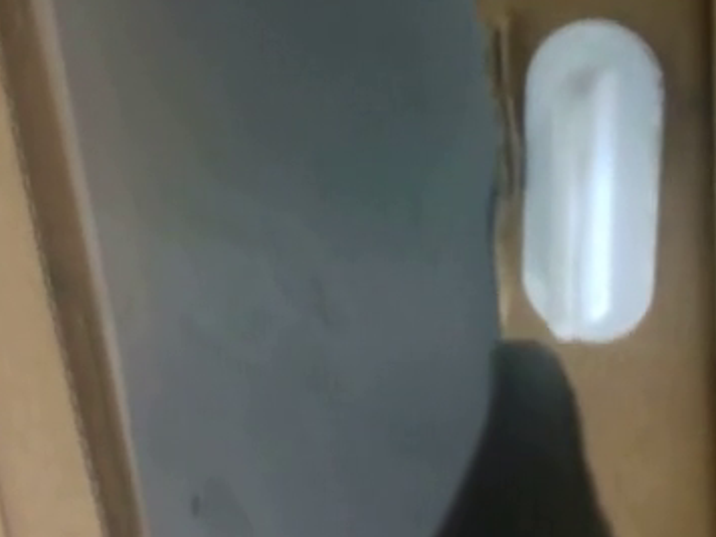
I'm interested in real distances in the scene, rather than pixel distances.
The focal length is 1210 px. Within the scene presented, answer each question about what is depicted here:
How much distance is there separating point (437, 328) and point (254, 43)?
0.148 feet

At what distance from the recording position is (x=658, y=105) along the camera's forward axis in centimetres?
13.1

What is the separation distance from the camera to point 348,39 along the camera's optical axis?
15.1 cm

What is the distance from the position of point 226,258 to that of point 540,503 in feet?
0.320

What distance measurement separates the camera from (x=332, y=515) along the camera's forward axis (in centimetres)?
18.6

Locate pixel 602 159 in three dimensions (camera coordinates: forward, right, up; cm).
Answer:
(13.3, 2.7, 1.2)

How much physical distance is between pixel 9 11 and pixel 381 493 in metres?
0.088

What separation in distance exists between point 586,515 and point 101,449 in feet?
0.429

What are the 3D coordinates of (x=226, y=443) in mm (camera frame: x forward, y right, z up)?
(189, -20, -27)

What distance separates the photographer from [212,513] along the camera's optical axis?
0.645 feet

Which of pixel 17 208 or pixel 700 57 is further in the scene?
pixel 17 208

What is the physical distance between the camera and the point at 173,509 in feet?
0.657

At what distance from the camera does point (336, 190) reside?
16.1 cm

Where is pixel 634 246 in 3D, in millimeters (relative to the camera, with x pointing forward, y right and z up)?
(137, 31, 3)

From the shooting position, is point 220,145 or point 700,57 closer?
point 700,57

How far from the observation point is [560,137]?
0.134 metres

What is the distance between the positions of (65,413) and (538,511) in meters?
0.129

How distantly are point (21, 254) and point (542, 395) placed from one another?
0.110 meters

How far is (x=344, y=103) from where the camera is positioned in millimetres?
155

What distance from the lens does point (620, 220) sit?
0.135 meters
